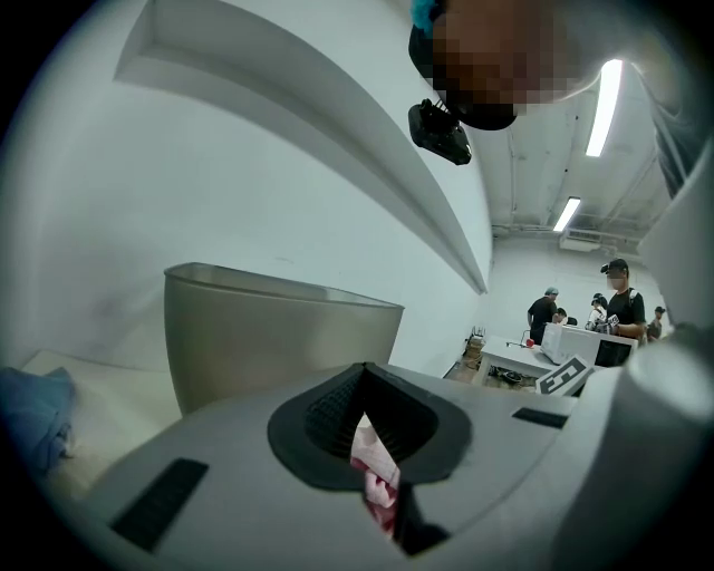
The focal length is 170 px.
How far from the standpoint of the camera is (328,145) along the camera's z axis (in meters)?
0.40

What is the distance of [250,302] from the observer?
0.12m

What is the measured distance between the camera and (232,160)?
0.820 feet

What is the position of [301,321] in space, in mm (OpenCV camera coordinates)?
(-56, 39, 157)

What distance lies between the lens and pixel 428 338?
116.6cm

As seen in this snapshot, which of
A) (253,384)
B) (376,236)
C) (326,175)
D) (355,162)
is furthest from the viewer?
(376,236)

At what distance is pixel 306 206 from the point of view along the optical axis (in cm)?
39.1

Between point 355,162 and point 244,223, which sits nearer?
point 244,223

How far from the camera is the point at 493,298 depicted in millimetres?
3503

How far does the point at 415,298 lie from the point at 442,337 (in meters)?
0.85

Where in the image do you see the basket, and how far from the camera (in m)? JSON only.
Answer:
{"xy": [267, 346], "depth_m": 0.136}

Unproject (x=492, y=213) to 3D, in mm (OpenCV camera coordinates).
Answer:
(2751, -1422, 2803)

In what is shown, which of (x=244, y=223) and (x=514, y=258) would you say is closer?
(x=244, y=223)

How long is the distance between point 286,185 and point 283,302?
335 millimetres

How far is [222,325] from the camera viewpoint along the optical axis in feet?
0.35

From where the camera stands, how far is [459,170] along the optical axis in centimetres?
82.3

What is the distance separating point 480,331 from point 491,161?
144.20 inches

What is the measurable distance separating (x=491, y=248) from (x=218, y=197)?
14.665ft
